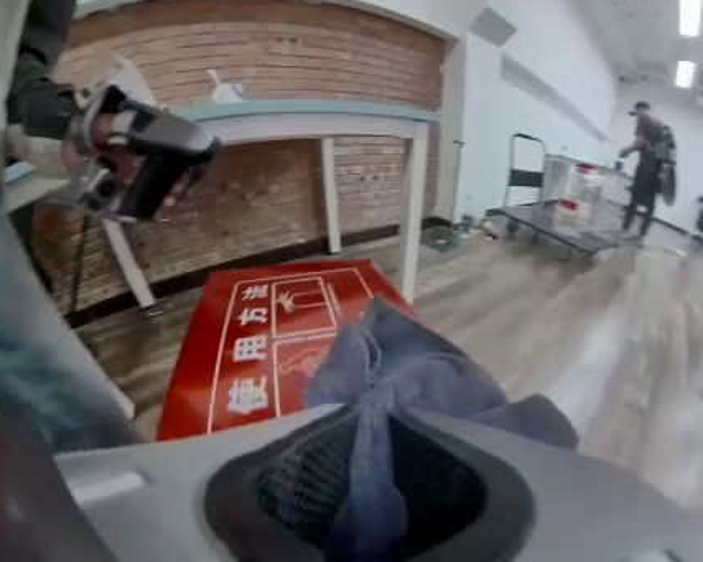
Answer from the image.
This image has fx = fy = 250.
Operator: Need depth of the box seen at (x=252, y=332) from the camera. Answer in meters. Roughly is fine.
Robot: 0.18 meters
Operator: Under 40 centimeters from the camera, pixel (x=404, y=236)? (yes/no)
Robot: no
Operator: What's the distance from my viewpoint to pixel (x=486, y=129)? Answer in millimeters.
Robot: 1495 millimeters
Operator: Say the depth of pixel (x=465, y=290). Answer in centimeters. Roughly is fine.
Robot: 127 centimeters
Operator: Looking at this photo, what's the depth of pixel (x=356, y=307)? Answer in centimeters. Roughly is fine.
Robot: 21 centimeters
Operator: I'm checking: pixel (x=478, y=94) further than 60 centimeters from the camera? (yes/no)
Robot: yes
